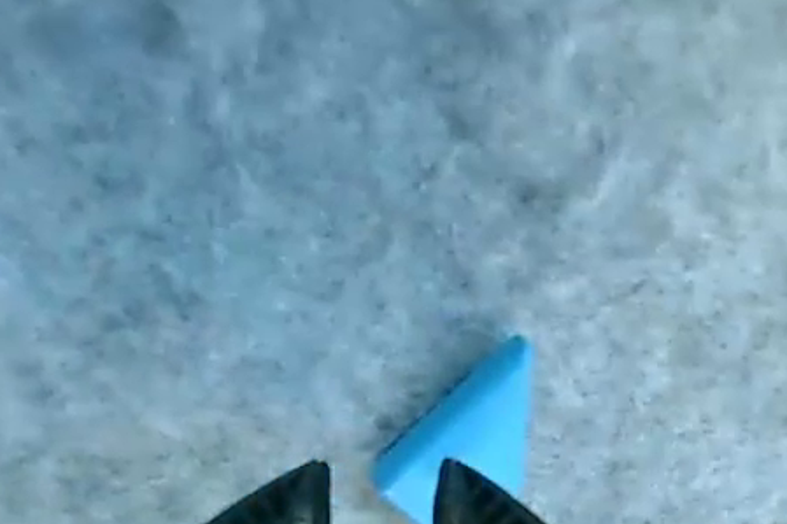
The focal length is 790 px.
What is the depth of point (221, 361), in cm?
12.6
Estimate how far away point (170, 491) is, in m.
0.130
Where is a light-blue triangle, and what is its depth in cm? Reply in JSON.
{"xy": [467, 428], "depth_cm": 12.7}
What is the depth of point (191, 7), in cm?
11.1
